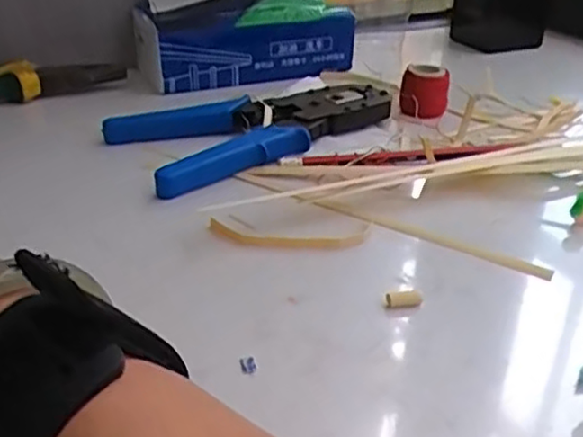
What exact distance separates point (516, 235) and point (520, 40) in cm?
34.4

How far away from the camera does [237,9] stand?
572mm

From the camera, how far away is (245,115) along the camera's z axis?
0.453m

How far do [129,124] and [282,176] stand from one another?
11.0cm

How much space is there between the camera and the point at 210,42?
0.534m

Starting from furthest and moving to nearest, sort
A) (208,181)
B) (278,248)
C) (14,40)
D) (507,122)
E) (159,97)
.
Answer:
(14,40), (159,97), (507,122), (208,181), (278,248)

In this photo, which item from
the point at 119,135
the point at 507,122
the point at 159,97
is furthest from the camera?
the point at 159,97

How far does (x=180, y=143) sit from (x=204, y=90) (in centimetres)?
10.5

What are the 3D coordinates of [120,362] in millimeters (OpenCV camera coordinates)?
(-39, 33, 151)

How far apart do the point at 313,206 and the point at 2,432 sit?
0.228m

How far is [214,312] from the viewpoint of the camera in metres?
0.293

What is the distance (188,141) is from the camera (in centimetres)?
45.7

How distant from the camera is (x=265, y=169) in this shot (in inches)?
16.02

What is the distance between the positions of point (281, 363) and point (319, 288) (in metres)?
0.048

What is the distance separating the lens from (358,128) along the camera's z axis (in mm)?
464

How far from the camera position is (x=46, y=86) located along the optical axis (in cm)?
52.5

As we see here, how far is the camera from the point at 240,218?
35.4 centimetres

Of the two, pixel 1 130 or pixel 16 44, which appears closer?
pixel 1 130

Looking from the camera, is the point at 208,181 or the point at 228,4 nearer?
the point at 208,181

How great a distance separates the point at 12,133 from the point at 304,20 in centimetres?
25.3

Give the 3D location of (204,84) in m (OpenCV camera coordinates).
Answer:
(-0.071, -0.110, 0.547)

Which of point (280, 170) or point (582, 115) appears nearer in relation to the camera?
point (280, 170)

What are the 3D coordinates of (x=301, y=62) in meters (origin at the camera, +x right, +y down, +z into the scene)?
(0.009, -0.134, 0.576)
